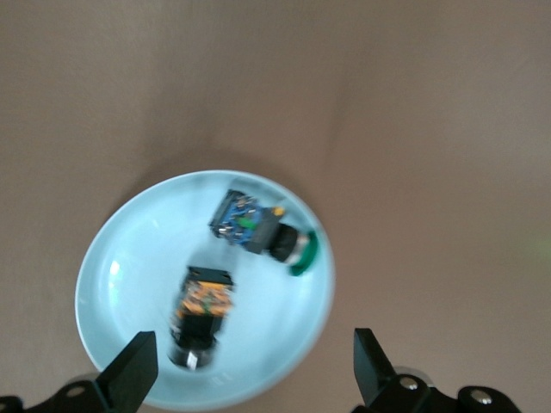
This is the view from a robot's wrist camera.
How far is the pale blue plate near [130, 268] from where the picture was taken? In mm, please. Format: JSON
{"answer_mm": 234}
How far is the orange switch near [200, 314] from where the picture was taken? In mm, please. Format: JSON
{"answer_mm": 240}
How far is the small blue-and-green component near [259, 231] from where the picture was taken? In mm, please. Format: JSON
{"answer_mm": 233}
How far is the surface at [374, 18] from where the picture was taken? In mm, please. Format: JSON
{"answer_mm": 263}
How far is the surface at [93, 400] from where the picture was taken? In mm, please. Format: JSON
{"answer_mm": 99}
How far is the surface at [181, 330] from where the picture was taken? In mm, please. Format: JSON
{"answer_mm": 239}
